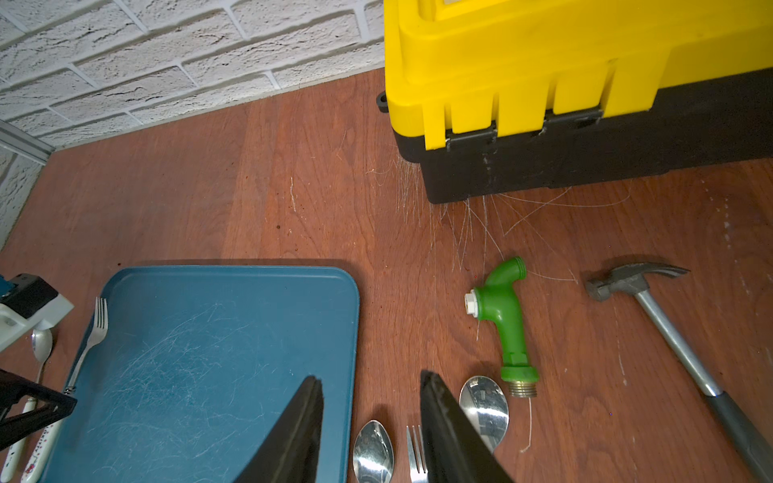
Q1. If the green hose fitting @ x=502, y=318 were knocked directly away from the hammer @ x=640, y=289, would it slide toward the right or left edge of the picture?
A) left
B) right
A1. A

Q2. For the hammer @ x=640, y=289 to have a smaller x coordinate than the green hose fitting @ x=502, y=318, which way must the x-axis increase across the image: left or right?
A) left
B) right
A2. A

